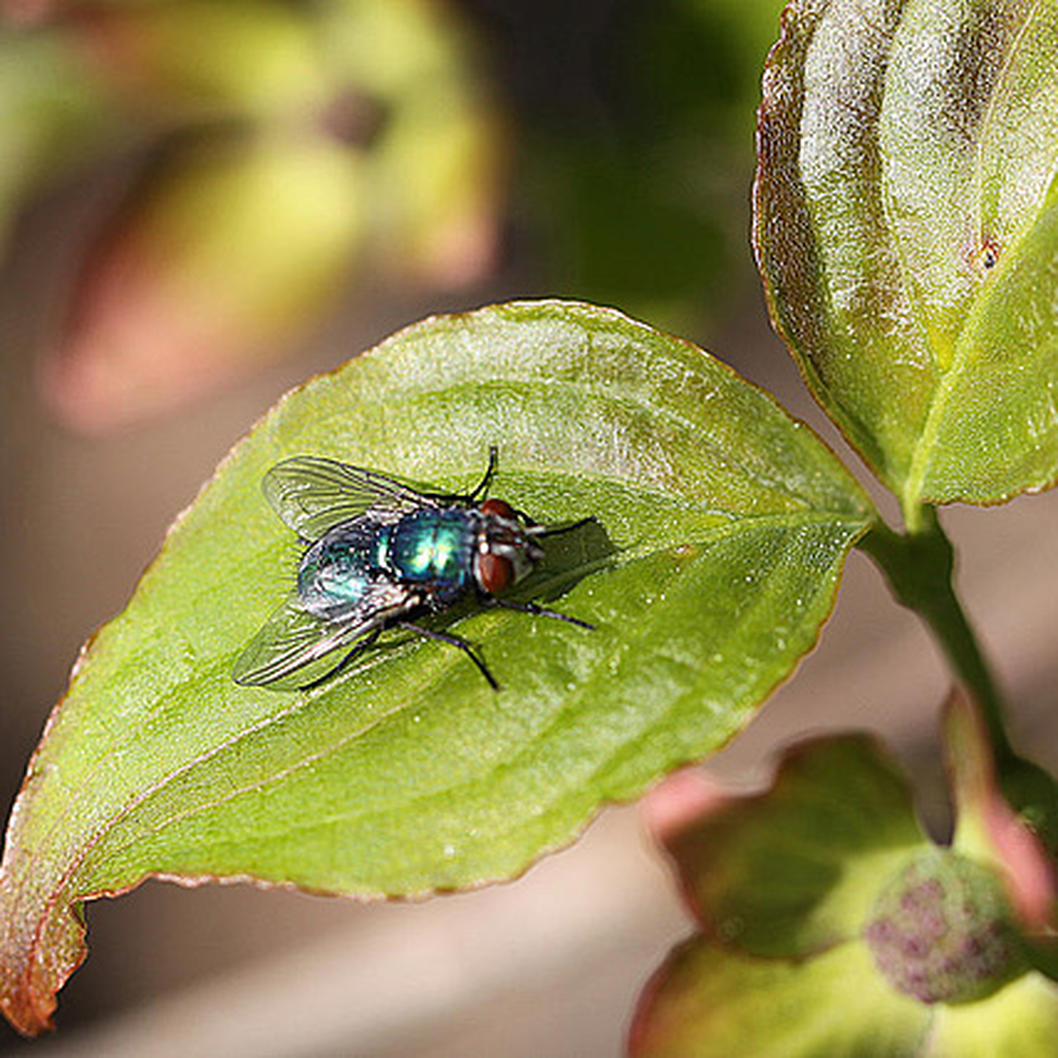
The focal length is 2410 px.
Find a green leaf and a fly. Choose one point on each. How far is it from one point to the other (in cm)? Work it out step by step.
Green leaf: at (412, 704), depth ≈ 7.9 cm
Fly: at (387, 563), depth ≈ 8.7 cm
Difference across the image ≈ 0.5 cm
Depth difference = 8.7 - 7.9 = 0.8 cm
Total distance = √(difference across the image² + depth difference²) = √(0.5² + 0.8²) = 0.9 cm
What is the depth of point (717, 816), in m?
0.098
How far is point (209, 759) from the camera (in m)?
0.078
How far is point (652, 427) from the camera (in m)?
0.081
